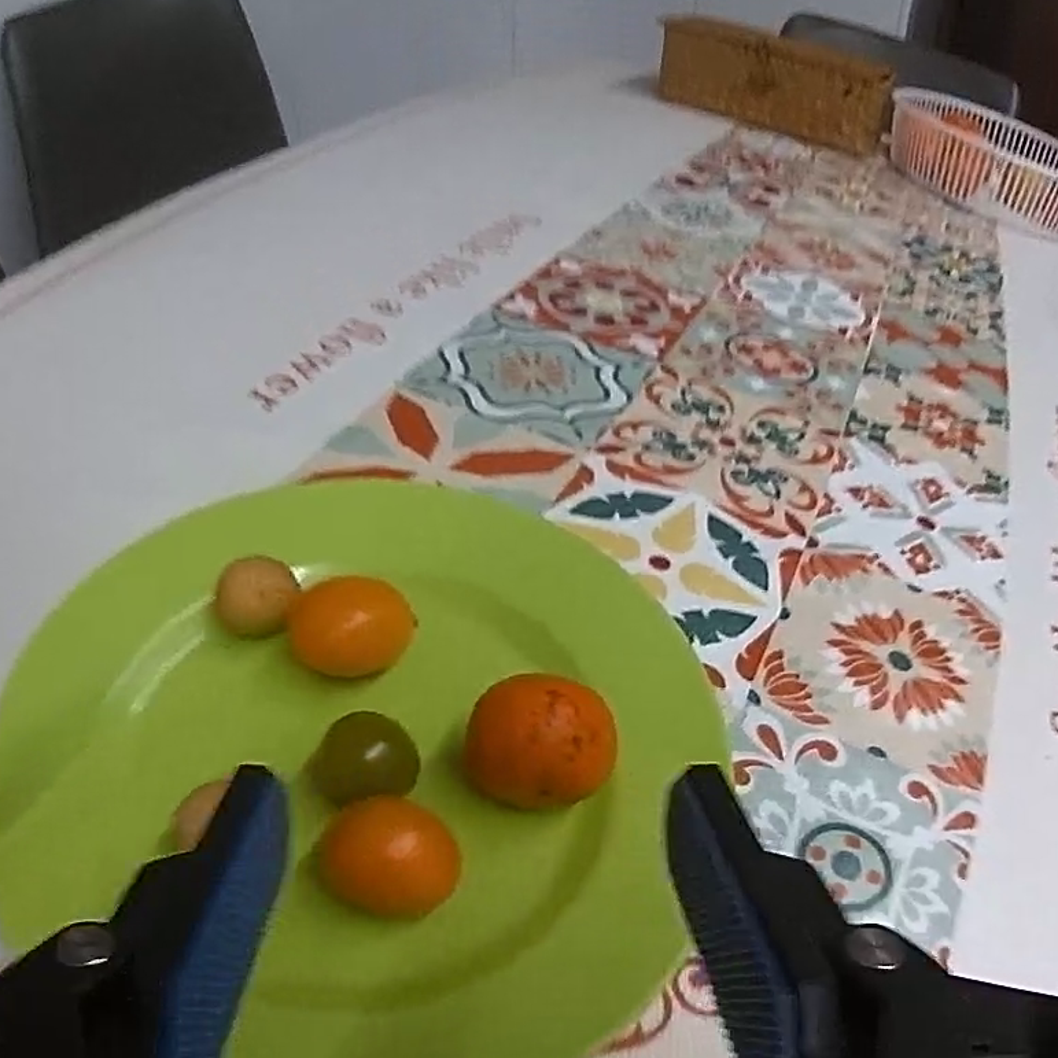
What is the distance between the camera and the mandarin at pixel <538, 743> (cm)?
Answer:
about 21.3 cm
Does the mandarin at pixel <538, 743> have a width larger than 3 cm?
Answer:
yes
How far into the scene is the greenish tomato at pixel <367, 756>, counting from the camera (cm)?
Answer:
about 21.9 cm
